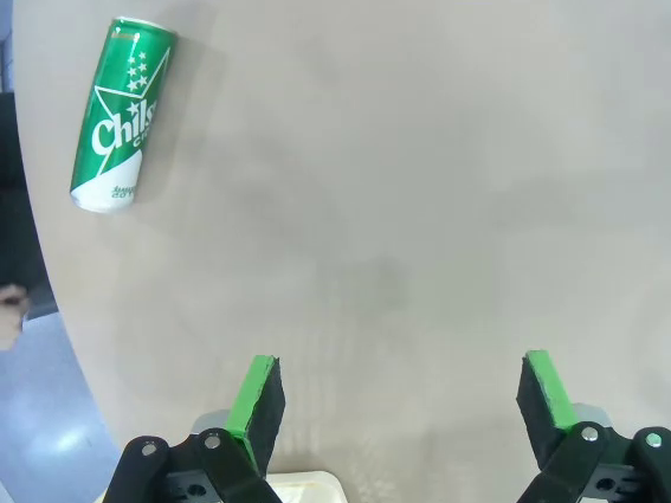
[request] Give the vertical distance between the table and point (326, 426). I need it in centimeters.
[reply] 0.0
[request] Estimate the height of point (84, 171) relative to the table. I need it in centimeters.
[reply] 4.9
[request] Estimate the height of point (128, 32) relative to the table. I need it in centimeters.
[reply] 4.5
